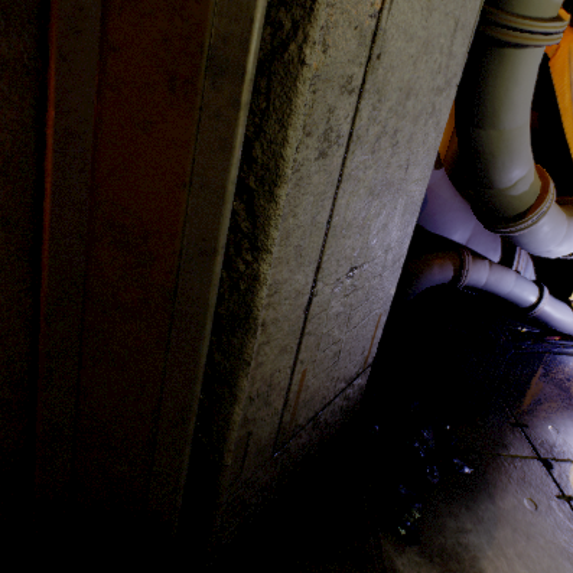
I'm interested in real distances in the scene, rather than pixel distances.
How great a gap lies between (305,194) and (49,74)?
1.95ft

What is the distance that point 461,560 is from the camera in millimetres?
1955

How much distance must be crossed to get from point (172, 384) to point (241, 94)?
0.71 m

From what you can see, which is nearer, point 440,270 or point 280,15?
point 280,15

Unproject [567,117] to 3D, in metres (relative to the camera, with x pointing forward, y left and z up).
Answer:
(3.02, -2.07, 1.24)

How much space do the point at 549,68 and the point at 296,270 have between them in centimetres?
316

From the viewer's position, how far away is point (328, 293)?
5.21ft

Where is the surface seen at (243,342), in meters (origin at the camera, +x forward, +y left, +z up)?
(1.22, 0.10, -0.13)

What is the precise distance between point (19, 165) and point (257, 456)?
1150mm

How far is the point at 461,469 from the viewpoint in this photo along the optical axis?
236 centimetres

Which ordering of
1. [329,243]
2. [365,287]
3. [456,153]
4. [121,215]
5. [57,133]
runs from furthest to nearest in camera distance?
[456,153]
[365,287]
[329,243]
[121,215]
[57,133]

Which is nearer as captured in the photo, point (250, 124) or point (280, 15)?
point (280, 15)

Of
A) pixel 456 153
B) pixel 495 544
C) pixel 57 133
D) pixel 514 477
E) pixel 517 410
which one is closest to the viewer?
pixel 57 133

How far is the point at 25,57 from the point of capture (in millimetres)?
915

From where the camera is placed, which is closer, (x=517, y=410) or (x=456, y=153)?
(x=517, y=410)

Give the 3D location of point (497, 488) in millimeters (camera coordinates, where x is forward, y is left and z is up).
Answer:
(2311, -1065, -1002)

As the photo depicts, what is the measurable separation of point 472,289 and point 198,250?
360 centimetres

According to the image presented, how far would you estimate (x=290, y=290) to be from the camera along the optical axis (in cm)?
136

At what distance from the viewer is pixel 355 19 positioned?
103 cm

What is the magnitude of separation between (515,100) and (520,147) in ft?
0.93

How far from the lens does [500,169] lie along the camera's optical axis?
7.16 ft

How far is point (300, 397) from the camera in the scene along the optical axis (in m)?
1.78

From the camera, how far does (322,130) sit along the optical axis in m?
1.13
